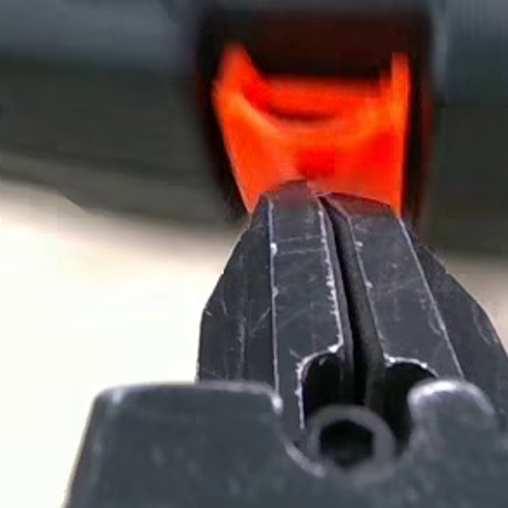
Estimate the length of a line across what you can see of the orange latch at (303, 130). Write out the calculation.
Actual size ≈ 2.9 cm
Opposite edges: (219, 127), (408, 135)
Size in the image = sqrt((408 - 219)^2 + (135 - 127)^2) = 189 px
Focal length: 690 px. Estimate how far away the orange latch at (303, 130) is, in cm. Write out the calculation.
Depth = focal length * actual size / size in the image = 690 * 2.9 / 189 = 10.6 cm
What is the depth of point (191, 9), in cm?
10.1
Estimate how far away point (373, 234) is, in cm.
8.1
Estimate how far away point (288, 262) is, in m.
0.073
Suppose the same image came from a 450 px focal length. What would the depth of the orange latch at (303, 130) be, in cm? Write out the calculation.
Depth = focal length * actual size / size in the image = 450 * 2.9 / 189 = 6.9 cm
